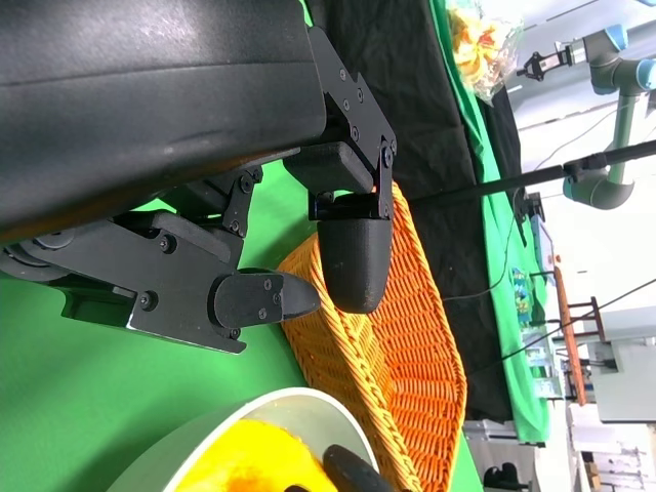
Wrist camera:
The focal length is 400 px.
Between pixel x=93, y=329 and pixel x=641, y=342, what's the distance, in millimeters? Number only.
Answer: 1637
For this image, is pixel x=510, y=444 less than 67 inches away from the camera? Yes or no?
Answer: Yes
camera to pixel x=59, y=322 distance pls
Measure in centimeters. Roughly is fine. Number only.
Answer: 21
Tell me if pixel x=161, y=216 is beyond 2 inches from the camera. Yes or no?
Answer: Yes
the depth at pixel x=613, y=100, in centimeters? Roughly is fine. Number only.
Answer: 145
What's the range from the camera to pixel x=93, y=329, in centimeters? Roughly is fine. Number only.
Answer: 22
